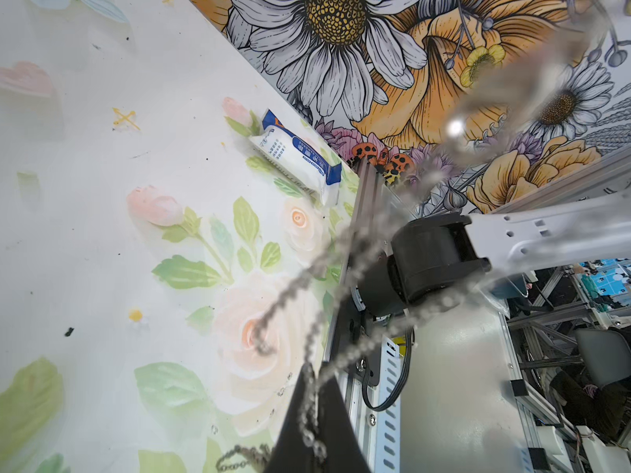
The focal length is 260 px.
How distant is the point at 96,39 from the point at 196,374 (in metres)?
0.318

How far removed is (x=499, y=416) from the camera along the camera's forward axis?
1.566ft

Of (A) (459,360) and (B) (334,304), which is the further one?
(A) (459,360)

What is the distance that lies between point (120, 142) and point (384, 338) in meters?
0.357

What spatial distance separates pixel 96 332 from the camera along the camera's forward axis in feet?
0.578

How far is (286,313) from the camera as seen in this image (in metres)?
0.277

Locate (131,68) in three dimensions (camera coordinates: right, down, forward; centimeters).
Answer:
(-19.4, -16.6, 27.8)

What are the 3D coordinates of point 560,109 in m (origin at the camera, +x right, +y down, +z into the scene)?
(0.411, -0.200, 0.432)

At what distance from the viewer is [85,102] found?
0.233m

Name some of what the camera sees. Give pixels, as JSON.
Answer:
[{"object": "necklace", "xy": [308, 413]}]

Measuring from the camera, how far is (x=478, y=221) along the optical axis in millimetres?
267

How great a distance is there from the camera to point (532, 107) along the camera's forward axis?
439 mm

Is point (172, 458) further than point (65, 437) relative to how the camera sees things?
Yes

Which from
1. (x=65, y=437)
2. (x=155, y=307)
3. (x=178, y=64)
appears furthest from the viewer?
(x=178, y=64)

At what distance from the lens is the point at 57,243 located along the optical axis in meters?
0.182

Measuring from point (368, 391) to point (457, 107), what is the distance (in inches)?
18.09

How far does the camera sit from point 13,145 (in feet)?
0.615

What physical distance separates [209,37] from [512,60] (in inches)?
18.48
